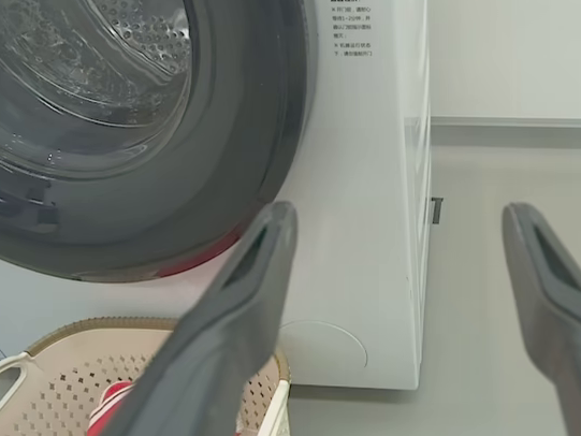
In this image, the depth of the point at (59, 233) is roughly forty-eight centimetres.
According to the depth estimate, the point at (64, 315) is sixty-one centimetres from the camera.
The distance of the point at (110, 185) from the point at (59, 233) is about six centimetres.
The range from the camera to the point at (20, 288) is sixty centimetres.
